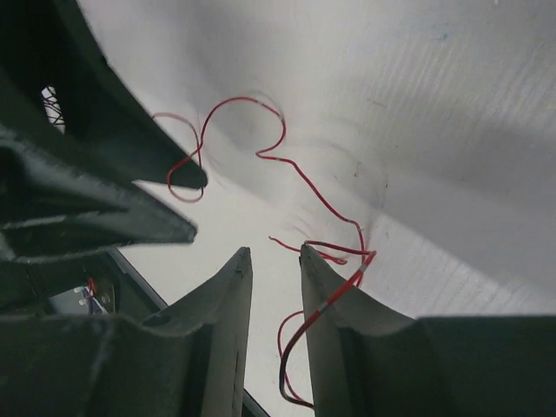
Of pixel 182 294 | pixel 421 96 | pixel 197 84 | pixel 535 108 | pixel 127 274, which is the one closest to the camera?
pixel 535 108

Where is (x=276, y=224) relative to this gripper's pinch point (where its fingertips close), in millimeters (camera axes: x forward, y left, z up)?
(76, -1, 9)

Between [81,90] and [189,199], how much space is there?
0.432ft

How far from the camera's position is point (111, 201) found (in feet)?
0.48

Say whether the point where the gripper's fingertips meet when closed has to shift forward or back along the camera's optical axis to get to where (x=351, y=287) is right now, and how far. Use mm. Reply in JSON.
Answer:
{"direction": "back", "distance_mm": 54}

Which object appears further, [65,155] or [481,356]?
[65,155]

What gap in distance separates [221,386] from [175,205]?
250 millimetres

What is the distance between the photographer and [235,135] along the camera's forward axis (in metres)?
0.23

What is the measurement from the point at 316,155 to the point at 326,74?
0.04m

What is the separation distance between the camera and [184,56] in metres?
0.24

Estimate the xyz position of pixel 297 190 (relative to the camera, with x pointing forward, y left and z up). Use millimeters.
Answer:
(207, -12, 13)

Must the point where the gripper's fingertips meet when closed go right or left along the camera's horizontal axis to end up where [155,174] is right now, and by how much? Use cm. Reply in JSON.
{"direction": "left", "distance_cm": 7.0}

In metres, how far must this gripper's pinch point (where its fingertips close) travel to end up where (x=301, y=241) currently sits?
0.07

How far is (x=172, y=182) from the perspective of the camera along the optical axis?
0.20m

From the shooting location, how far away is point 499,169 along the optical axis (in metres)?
0.14

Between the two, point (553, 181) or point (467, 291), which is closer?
point (553, 181)

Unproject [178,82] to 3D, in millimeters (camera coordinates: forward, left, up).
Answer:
(255, 75, 99)

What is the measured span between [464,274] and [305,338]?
12.1 cm

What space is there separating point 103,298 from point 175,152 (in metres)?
0.37

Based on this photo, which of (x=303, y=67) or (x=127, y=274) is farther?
(x=127, y=274)

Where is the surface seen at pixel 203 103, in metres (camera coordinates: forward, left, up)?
(0.242, 0.053, 0.078)

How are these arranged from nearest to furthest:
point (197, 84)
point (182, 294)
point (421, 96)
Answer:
point (421, 96) < point (197, 84) < point (182, 294)

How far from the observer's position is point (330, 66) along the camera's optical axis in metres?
0.17

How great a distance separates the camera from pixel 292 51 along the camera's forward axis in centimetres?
18.5

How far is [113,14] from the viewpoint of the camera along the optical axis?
11.33 inches

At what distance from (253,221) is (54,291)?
374 mm

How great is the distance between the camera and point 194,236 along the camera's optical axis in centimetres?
17.4
